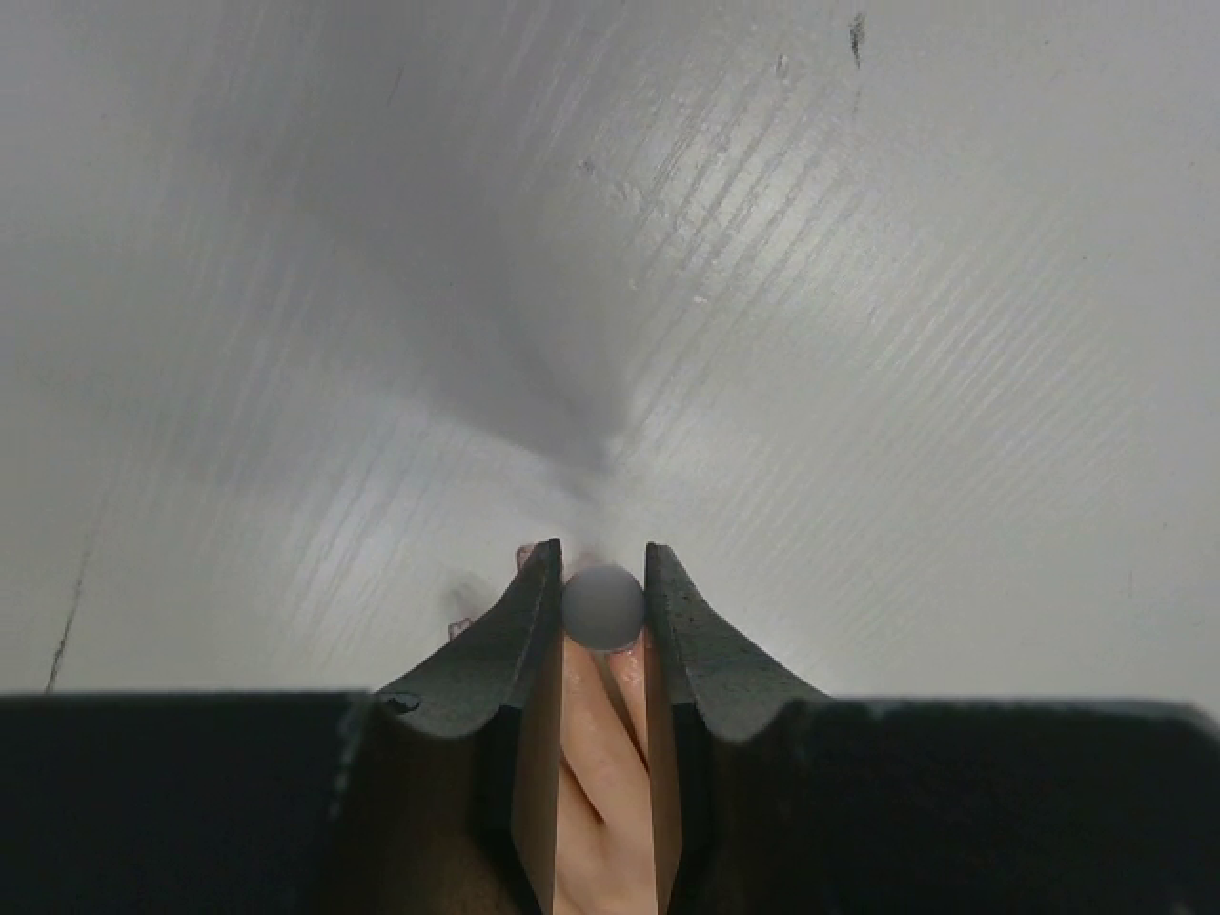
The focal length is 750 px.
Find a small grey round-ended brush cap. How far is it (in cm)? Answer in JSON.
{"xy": [603, 595], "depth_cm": 12.2}
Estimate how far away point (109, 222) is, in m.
0.13
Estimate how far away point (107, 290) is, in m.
0.13
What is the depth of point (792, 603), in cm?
19.8
